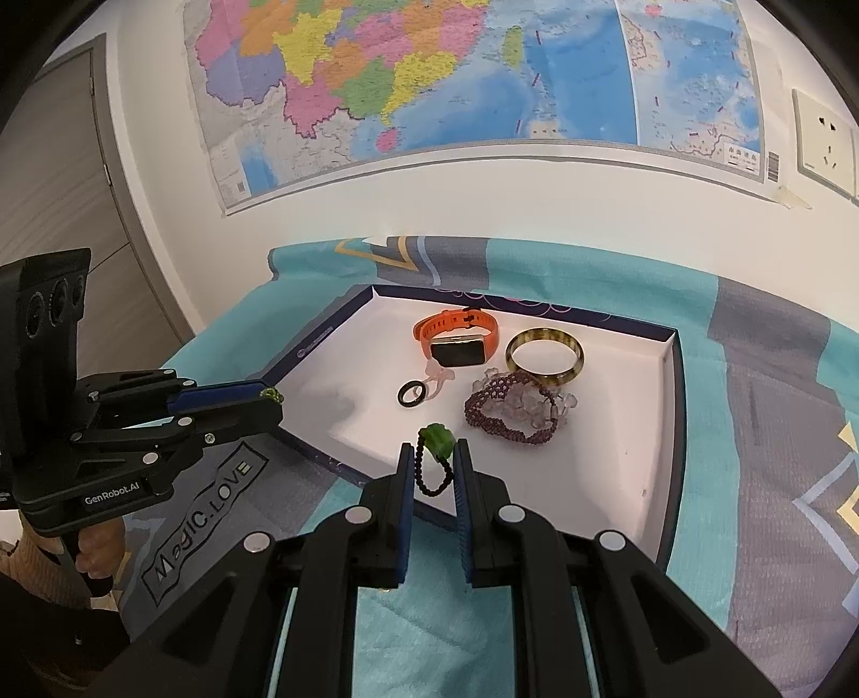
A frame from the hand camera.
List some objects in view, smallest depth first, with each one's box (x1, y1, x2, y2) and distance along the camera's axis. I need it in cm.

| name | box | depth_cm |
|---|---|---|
| white shallow box | [265, 286, 685, 566] | 16.9 |
| dark red beaded bracelet | [464, 370, 558, 445] | 21.7 |
| orange smartwatch | [413, 308, 499, 367] | 24.8 |
| pink hair tie | [413, 358, 455, 400] | 24.8 |
| yellow brown bangle | [506, 328, 585, 386] | 25.9 |

